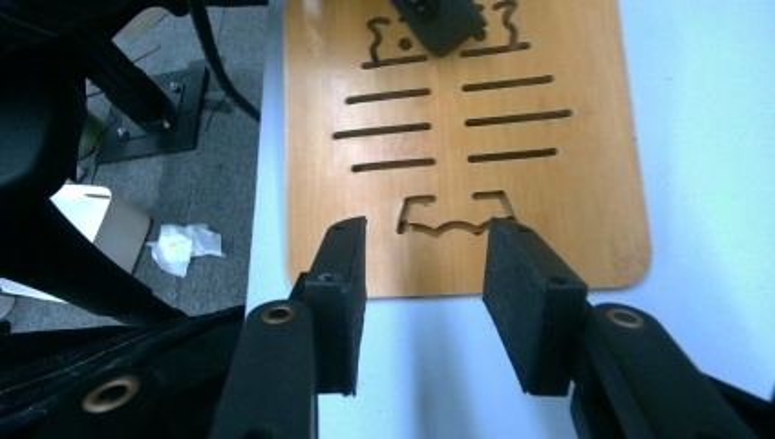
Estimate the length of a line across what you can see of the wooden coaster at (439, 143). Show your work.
True size ≈ 14.0 cm
Opposite edges: (287, 148), (635, 148)
Apparent size = 635 - 287 = 348 px
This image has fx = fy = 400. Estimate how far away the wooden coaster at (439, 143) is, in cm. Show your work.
Depth = focal length · true size / apparent size = 400 · 14.0 / 348 = 16.1 cm
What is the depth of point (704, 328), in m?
0.139
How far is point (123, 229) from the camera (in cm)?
94.6
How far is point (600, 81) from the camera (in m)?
0.156
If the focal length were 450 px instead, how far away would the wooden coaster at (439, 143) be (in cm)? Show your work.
Depth = focal length · true size / apparent size = 450 · 14.0 / 348 = 18.1 cm
